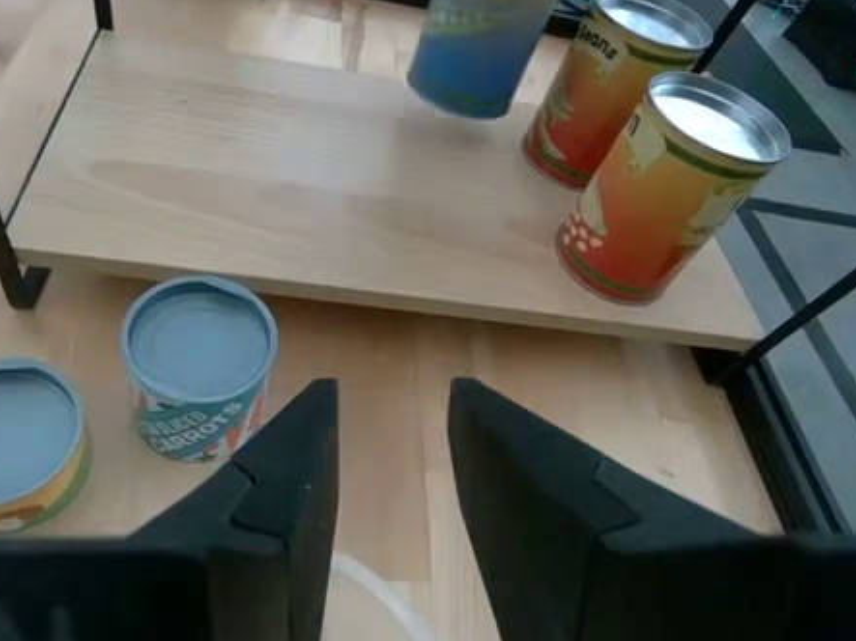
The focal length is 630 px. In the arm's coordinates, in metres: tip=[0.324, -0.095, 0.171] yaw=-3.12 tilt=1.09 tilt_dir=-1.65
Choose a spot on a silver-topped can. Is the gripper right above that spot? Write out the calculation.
Silver-topped can: at (198, 340)
Spot straight below the gripper: below the image
Gap right in the image ≈ -0.048 m
Gap up in the image ≈ 0.108 m
Image right, in the arm's axes = (cos(yaw), sin(yaw)) = (cos(-3.12), sin(-3.12)) = (-1.000, -0.022)
Image up, in the arm's axes = (-sin(yaw), cos(yaw)) = (0.022, -1.000)
Move = gap right · image right + gap up · image up = -0.048 · (-1.000, -0.022) + 0.108 · (0.022, -1.000) = (0.050, -0.107) m
Goal = tip + move = (0.324, -0.095) + (0.050, -0.107) = (0.374, -0.202) m
Distance to move = √(0.050² + (-0.107)²) = 0.118 m
Lined up (within 0.02 m)? 0.118 ≥ 0.02, so no
